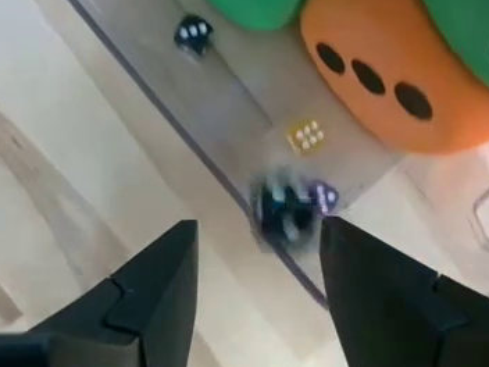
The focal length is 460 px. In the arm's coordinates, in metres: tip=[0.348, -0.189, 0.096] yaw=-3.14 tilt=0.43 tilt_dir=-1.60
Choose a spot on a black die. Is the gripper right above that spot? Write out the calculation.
Black die: at (195, 29)
Going straight down, the gripper lands at: (243, 224)
Offset right in the image: about -0.023 m
Offset up in the image: about 0.088 m
Image right, in the arm's axes = (cos(yaw), sin(yaw)) = (cos(-3.14), sin(-3.14)) = (-1.000, -0.002)
Image up, in the arm's axes = (-sin(yaw), cos(yaw)) = (0.002, -1.000)
Move = offset right * image right + offset up * image up = -0.023 * (-1.000, -0.002) + 0.088 * (0.002, -1.000) = (0.023, -0.088) m
Target = tip + move = (0.348, -0.189) + (0.023, -0.088) = (0.371, -0.277) m
Length of the move = sqrt(0.023^2 + (-0.088)^2) = 0.091 m
Lined up (within 0.02 m)? 0.091 >= 0.02, so no
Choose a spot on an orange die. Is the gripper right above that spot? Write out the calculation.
Orange die: at (396, 74)
Going straight down, the gripper lands at: (243, 224)
Offset right in the image: about 0.049 m
Offset up in the image: about 0.055 m
Image right, in the arm's axes = (cos(yaw), sin(yaw)) = (cos(-3.14), sin(-3.14)) = (-1.000, -0.002)
Image up, in the arm's axes = (-sin(yaw), cos(yaw)) = (0.002, -1.000)
Move = offset right * image right + offset up * image up = 0.049 * (-1.000, -0.002) + 0.055 * (0.002, -1.000) = (-0.049, -0.055) m
Target = tip + move = (0.348, -0.189) + (-0.049, -0.055) = (0.299, -0.244) m
Length of the move = sqrt((-0.049)^2 + (-0.055)^2) = 0.074 m
Lined up (within 0.02 m)? 0.074 >= 0.02, so no
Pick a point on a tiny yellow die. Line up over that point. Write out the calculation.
Tiny yellow die: at (306, 134)
Going straight down, the gripper lands at: (243, 224)
Offset right in the image: about 0.029 m
Offset up in the image: about 0.043 m
Image right, in the arm's axes = (cos(yaw), sin(yaw)) = (cos(-3.14), sin(-3.14)) = (-1.000, -0.002)
Image up, in the arm's axes = (-sin(yaw), cos(yaw)) = (0.002, -1.000)
Move = offset right * image right + offset up * image up = 0.029 * (-1.000, -0.002) + 0.043 * (0.002, -1.000) = (-0.029, -0.043) m
Target = tip + move = (0.348, -0.189) + (-0.029, -0.043) = (0.319, -0.232) m
Length of the move = sqrt((-0.029)^2 + (-0.043)^2) = 0.052 m
Already lined up (within 0.02 m)? 0.052 >= 0.02, so no
